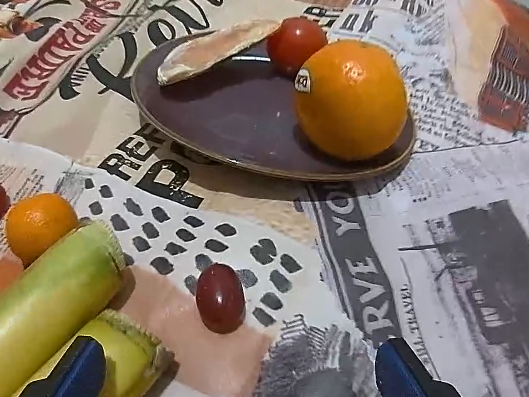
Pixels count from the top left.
the small dark fruit at (219, 290) grip opening (inches) = 0.8
the small dark fruit at (219, 290) major axis length (inches) = 1.1
measured depth of the cloth at (499, 250) (inches) = 7.5
closer one (the small dark fruit at (219, 290), the dark plate) = small dark fruit
